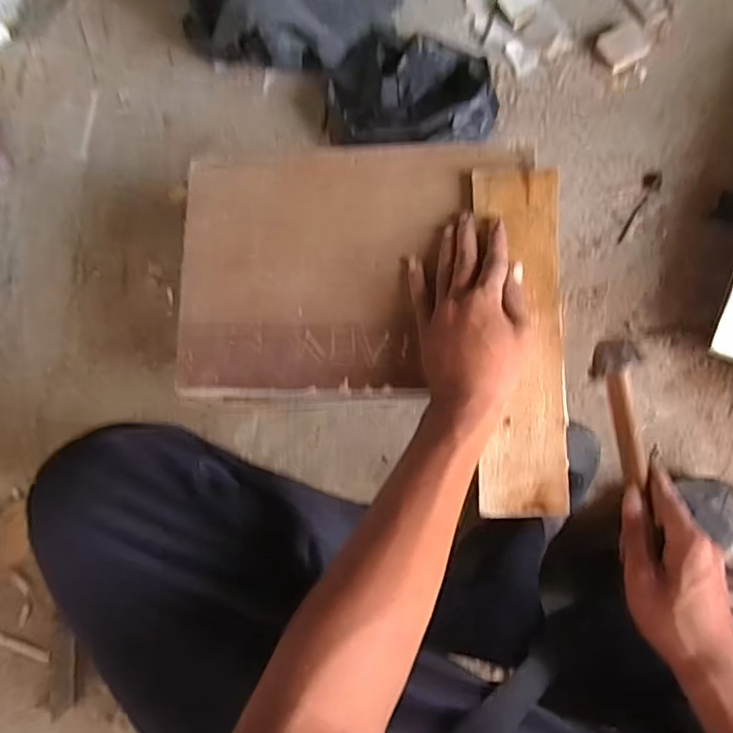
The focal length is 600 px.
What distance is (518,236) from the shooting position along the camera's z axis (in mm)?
504

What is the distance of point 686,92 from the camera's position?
720 millimetres

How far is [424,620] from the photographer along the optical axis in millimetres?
354

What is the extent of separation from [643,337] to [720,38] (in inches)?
15.30

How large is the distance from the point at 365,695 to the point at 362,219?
0.386 meters

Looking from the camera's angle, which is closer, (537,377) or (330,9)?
(537,377)

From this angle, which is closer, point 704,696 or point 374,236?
point 704,696

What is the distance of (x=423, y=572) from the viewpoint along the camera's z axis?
35.8 centimetres

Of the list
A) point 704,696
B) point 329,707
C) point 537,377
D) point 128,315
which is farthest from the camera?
point 128,315

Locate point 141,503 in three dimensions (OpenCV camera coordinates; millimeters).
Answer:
(-137, 87, 392)

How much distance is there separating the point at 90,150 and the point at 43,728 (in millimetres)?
748

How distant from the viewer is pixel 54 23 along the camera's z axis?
37.19 inches

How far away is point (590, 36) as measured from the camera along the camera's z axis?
756mm

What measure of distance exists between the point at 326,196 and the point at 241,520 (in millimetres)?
300

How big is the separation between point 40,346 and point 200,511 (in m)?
0.560

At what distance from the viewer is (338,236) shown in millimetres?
554

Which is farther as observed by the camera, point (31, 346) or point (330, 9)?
point (31, 346)

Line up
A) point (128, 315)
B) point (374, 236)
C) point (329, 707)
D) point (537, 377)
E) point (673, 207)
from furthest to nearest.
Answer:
point (128, 315), point (673, 207), point (374, 236), point (537, 377), point (329, 707)

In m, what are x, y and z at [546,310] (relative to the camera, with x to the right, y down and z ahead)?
(0.152, -0.044, 0.484)

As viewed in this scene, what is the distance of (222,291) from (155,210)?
1.087ft

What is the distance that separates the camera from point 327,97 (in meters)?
0.796

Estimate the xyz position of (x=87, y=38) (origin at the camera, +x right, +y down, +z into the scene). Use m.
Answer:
(-0.377, -0.453, 0.923)

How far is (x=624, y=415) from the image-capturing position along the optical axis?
0.459 m
